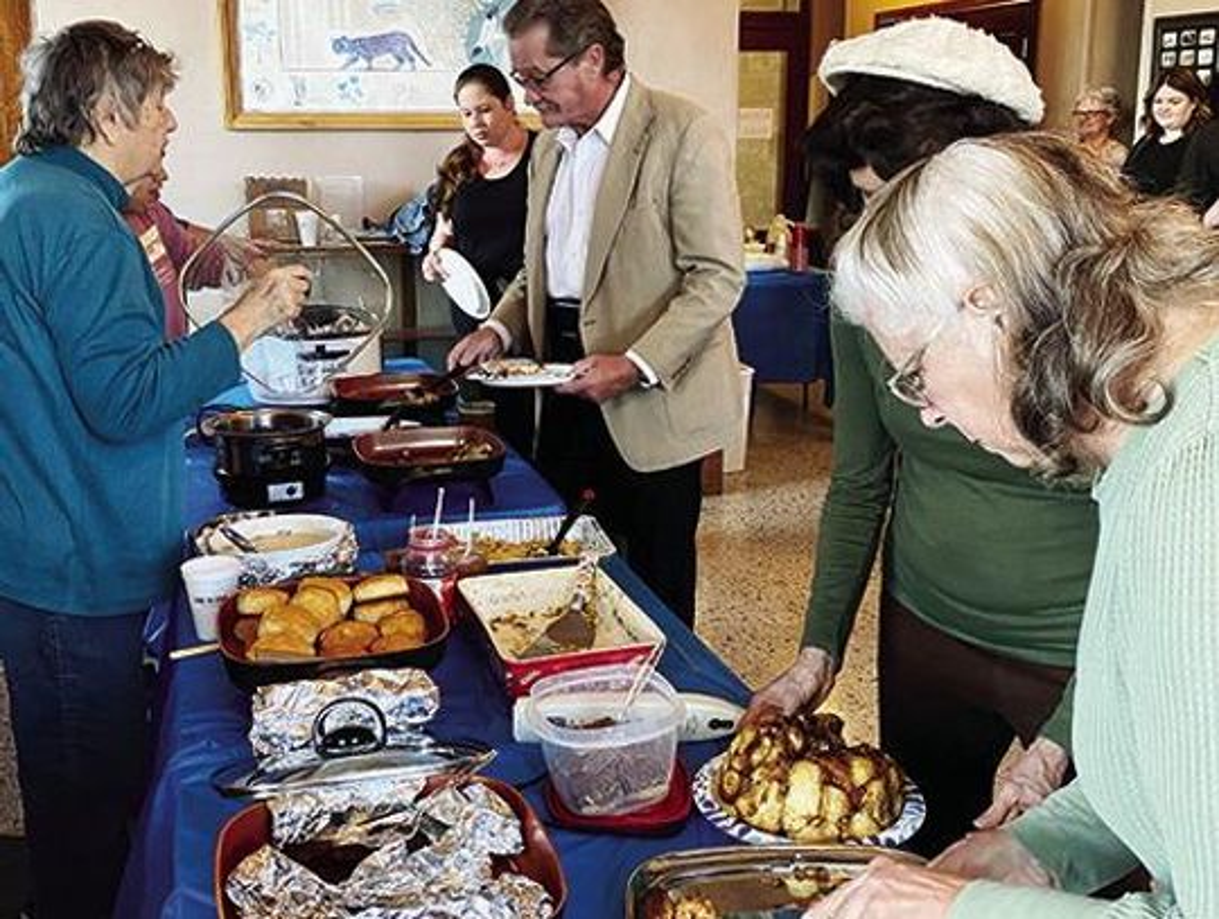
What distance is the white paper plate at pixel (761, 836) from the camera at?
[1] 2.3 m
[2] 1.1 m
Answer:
[1]
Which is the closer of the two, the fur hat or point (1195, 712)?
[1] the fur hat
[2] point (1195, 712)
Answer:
[2]
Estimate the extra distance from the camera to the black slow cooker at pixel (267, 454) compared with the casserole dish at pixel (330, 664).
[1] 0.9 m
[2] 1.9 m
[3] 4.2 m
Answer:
[1]
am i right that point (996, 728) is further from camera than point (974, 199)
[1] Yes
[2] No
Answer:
[1]
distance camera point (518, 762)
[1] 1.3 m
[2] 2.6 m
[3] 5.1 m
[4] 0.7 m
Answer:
[2]
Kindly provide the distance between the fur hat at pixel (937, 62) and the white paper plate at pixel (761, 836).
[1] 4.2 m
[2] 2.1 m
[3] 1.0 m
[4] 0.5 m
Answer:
[3]
